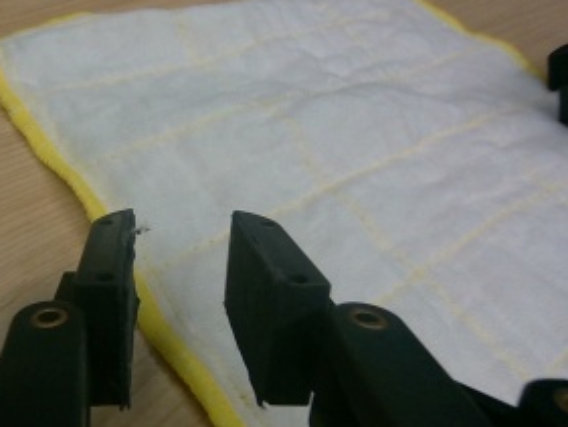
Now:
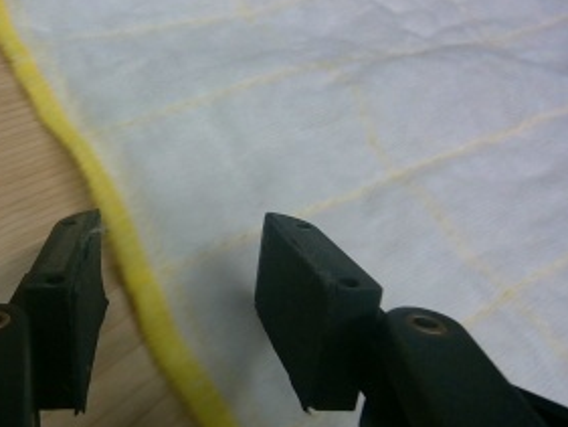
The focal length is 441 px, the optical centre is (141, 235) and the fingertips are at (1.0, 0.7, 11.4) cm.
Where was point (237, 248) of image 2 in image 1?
[206, 252]
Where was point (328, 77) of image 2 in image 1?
[268, 112]
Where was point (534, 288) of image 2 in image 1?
[436, 267]
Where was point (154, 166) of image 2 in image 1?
[135, 190]
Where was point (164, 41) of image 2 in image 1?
[134, 88]
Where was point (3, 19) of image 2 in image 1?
out of view
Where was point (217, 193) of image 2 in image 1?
[187, 208]
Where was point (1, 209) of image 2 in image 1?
[12, 231]
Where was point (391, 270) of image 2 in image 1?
[327, 260]
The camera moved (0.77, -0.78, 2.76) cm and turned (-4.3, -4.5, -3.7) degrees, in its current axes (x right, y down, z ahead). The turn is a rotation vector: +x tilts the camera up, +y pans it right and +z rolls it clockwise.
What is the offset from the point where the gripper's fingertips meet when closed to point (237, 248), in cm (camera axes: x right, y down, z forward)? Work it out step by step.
Same point in image 1: (206, 252)
Lens distortion: small
With the camera's turn undone = (206, 252) rotated by (4.3, 4.5, 3.7) degrees = (242, 224)
Shift in y = 224 − 248 = -24 px
Pixels from centre = 224 − 235 = -11 px
Depth = (focal length × move down − pixels from centre × move ahead) / shift = (441 × (-0.78) − (-11) × 2.76) / (-24) = (-343.98 − (-30.36)) / (-24) = -313.62 / (-24) = 13.1 cm
Right of the camera = (x − centre x) × depth / focal length = (237 − 141) × 13.1 / 441 = 2.9 cm
Down from the camera = (y − centre y) × depth / focal length = (248 − 235) × 13.1 / 441 = 0.4 cm
Offset = (right, down, depth) − fingertips = (2.9, 0.4, 13.1) − (1.0, 0.7, 11.4) = (1.9, -0.3, 1.7) cm
Would the fingertips close on that exact spot? no
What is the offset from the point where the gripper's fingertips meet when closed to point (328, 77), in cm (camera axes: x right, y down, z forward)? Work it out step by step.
Same point in image 1: (268, 112)
Lens distortion: small
With the camera's turn undone = (268, 112) rotated by (4.3, 4.5, 3.7) degrees = (319, 82)
Shift in x = 319 − 328 = -9 px, too small to triangulate
Depth ≈ 16.3 cm
Right of the camera = (x − centre x) × depth / focal length = (328 − 141) × 16.3 / 441 = 6.9 cm
Down from the camera = (y − centre y) × depth / focal length = (77 − 235) × 16.3 / 441 = -5.8 cm
Offset = (right, down, depth) − fingertips = (6.9, -5.8, 16.3) − (1.0, 0.7, 11.4) = (5.9, -6.5, 4.9) cm
Would the fingertips close on that exact spot? no
